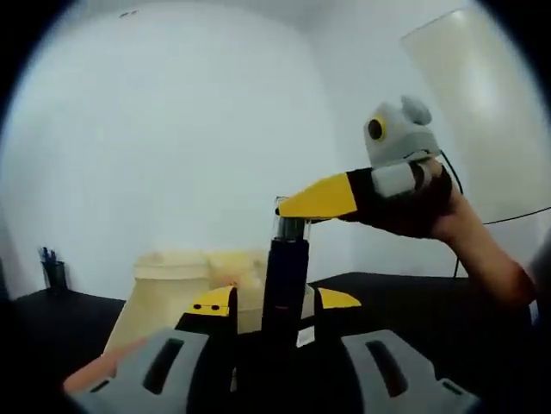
The distance between the camera and the spot at column 377, row 78 comes out to 509 millimeters.
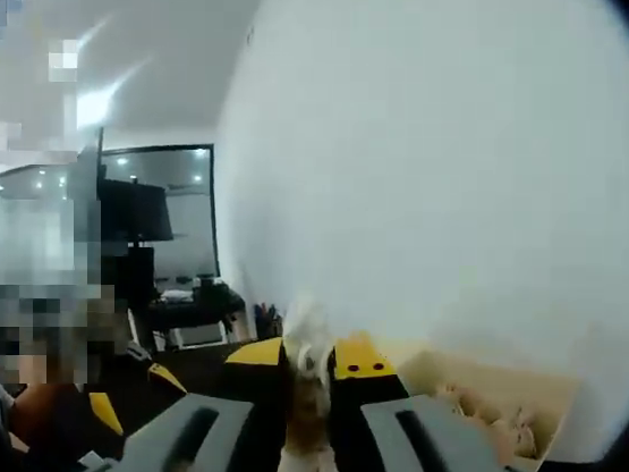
The distance between the camera and the spot at column 248, row 26 comes out to 1113 millimeters.
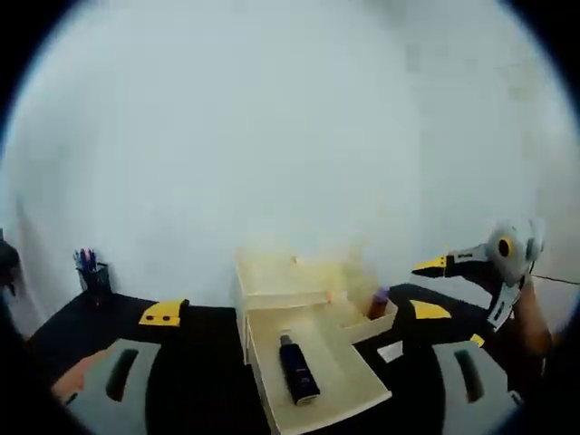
The distance between the camera and the spot at column 391, row 178 comes out to 589 millimeters.
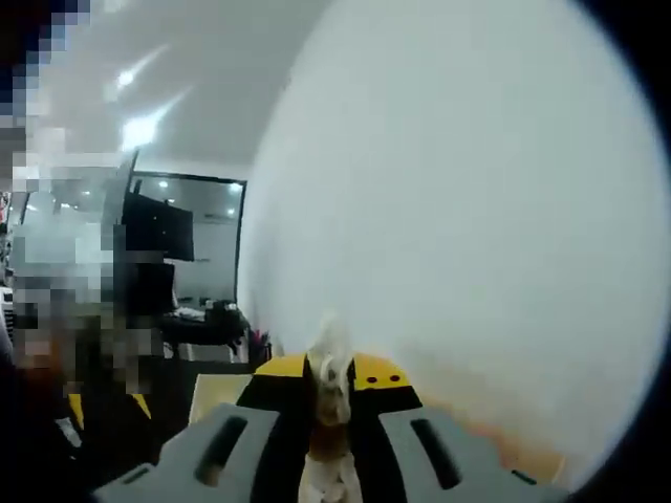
The distance between the camera and the spot at column 479, row 210 comes out to 156 millimeters.
